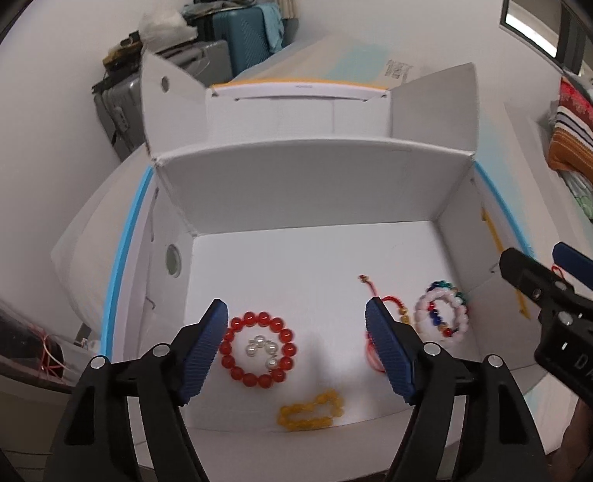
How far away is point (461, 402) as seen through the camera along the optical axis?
16.9 cm

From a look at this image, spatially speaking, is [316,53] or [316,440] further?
[316,53]

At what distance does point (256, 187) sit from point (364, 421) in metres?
0.25

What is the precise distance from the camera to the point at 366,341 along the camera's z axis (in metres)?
0.21

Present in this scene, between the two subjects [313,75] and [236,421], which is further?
[313,75]

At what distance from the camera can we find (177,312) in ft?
0.68

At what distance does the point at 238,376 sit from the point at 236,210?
0.17 metres

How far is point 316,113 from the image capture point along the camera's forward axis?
38.1 centimetres

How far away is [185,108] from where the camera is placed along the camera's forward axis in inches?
10.01

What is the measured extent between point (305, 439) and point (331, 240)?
8.59 inches

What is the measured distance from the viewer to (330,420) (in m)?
0.17

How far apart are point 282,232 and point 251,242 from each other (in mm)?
39

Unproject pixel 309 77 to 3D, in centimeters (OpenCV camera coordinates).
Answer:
(4.0, -50.4, 61.1)

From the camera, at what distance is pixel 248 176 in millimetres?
213

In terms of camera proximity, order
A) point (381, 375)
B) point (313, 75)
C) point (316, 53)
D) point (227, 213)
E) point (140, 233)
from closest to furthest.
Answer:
point (140, 233), point (381, 375), point (227, 213), point (313, 75), point (316, 53)

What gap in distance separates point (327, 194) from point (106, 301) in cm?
21.9

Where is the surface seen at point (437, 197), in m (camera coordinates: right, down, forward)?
(0.176, -0.055, 0.257)

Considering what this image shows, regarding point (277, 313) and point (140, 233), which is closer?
point (140, 233)

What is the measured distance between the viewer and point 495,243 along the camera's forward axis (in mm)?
183

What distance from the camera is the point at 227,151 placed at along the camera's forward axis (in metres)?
0.19

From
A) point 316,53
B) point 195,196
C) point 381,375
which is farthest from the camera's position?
point 316,53

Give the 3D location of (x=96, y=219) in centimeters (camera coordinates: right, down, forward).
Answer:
(-32.6, -3.7, 28.7)

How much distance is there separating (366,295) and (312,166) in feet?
0.46
